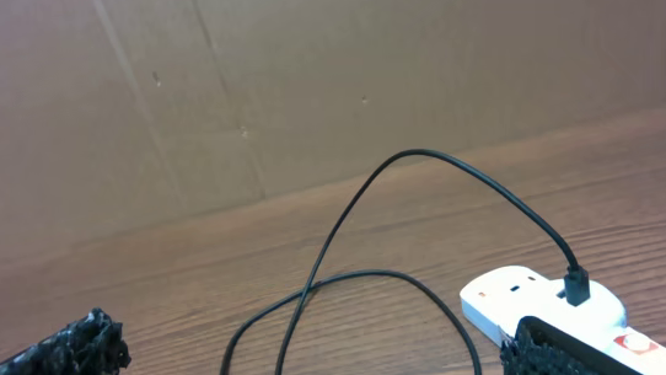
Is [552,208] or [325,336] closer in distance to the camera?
[325,336]

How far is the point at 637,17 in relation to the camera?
537 millimetres

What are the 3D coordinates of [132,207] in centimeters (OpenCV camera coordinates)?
(-34.8, 3.4, 67.7)

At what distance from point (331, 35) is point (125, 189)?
16.72 inches

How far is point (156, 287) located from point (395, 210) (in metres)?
0.319

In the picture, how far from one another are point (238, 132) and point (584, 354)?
1.934ft

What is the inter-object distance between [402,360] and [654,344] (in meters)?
0.159

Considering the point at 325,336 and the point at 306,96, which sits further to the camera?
the point at 306,96

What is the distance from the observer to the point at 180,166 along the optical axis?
644 millimetres

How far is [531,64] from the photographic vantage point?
0.565 m

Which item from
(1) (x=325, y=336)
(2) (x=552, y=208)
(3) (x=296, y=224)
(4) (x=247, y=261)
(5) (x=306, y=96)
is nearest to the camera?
(1) (x=325, y=336)

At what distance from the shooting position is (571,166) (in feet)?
1.617

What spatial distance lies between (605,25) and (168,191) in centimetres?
69.0

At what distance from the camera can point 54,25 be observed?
1.836 feet

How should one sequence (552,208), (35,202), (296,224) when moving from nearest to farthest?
1. (552,208)
2. (296,224)
3. (35,202)

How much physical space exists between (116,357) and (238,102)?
544 mm

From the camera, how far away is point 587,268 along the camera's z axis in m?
0.342

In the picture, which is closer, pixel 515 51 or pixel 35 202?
pixel 515 51

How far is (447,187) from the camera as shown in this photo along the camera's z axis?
527 millimetres

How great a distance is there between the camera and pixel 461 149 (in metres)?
0.619

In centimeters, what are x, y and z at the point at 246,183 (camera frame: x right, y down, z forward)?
(-14.3, -0.6, 65.3)

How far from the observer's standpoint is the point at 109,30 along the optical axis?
0.560 metres

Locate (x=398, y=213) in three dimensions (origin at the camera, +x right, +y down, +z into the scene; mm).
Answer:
(82, 32, 503)
